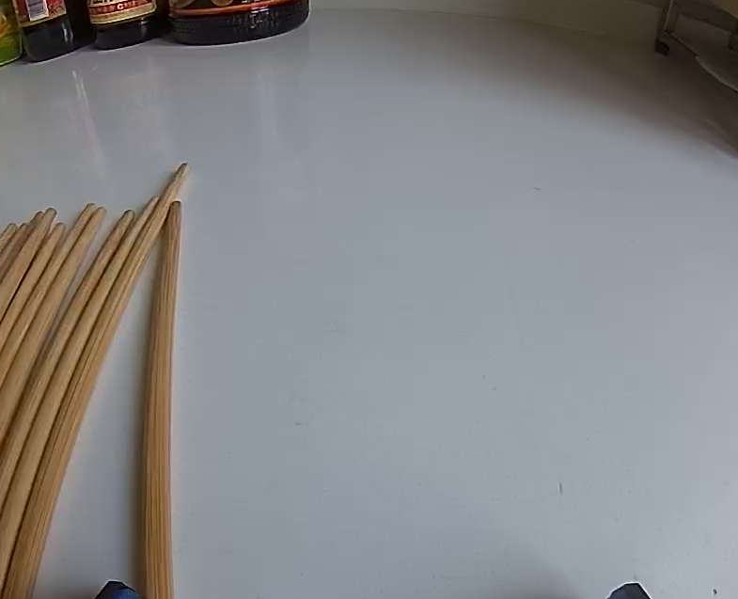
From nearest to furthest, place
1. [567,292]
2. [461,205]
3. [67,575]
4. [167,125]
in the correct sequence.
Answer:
[67,575] → [567,292] → [461,205] → [167,125]

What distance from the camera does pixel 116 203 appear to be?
0.22m

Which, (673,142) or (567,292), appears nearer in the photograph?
(567,292)

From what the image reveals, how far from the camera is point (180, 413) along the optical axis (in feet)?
0.47

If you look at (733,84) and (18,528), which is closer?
(18,528)

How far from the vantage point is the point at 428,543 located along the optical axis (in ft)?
0.39

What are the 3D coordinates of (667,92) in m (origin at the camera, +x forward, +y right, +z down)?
(0.341, 0.197, -0.153)

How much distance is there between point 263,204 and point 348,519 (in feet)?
0.42

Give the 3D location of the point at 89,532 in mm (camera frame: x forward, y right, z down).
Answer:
(117, -67, 52)

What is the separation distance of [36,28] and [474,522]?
18.96 inches

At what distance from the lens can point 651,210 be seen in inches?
8.78

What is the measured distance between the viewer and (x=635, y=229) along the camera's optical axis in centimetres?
21.0

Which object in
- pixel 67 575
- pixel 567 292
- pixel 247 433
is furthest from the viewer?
pixel 567 292

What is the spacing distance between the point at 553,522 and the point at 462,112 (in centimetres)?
21.2

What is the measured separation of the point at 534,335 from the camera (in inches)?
6.51

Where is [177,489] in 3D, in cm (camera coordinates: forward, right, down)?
(12.7, -4.6, 4.3)

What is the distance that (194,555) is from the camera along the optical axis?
11.4 centimetres

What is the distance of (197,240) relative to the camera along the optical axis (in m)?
0.20

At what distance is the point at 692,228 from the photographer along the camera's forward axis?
217mm

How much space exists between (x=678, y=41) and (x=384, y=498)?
0.45 meters

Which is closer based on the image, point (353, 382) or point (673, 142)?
point (353, 382)

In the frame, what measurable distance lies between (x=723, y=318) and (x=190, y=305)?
178 millimetres

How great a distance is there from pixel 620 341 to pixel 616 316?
11mm
